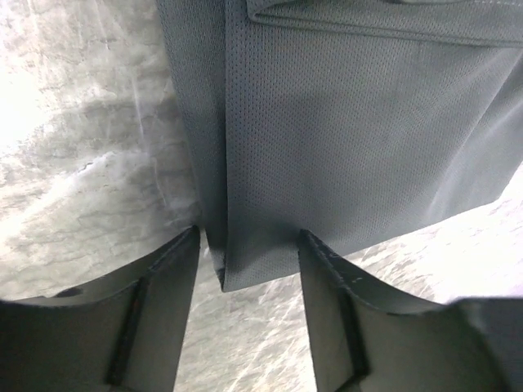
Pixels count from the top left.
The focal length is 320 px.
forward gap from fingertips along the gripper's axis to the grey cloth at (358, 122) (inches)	1
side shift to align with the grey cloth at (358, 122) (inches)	2 right
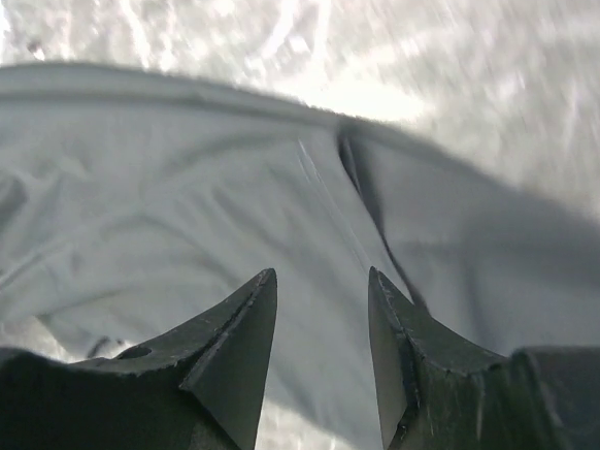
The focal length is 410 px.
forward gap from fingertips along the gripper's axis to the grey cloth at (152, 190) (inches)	4
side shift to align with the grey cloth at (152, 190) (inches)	5 left
